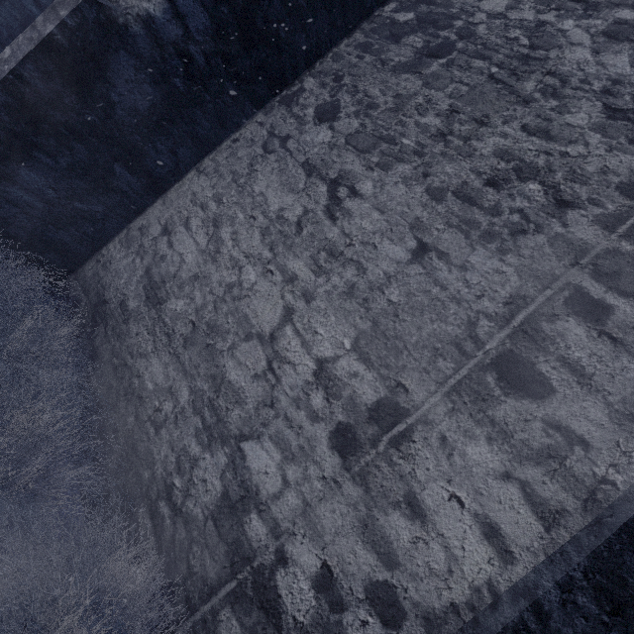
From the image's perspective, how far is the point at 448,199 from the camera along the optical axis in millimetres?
2082

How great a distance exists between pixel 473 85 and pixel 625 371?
217 centimetres

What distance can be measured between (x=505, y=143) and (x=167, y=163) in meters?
2.81

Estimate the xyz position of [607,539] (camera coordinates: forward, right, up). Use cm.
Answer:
(125, 114, -87)

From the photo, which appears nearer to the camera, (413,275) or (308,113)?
(413,275)

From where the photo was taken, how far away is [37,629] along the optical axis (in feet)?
4.58

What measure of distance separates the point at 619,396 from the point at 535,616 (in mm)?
979

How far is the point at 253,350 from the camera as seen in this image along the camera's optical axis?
2.17m

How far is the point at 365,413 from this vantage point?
1.78 m

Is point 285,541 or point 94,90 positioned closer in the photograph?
point 285,541

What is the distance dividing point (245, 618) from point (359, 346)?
5.02 ft

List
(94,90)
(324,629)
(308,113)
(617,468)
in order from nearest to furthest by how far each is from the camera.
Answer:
(617,468), (324,629), (94,90), (308,113)

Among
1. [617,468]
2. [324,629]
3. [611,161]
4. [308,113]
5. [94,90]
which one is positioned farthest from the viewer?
[308,113]

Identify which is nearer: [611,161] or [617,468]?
[617,468]

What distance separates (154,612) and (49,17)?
376 centimetres

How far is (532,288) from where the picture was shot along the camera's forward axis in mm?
1723

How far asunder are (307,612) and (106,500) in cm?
150

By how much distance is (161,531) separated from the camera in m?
1.92

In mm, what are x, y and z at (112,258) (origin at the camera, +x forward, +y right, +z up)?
(3047, -1966, 567)

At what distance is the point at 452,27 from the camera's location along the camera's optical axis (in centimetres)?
264

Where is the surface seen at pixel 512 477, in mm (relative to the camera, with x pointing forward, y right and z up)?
(1465, 904, -744)

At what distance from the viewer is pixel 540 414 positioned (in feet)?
4.97

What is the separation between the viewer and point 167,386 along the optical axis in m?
2.29
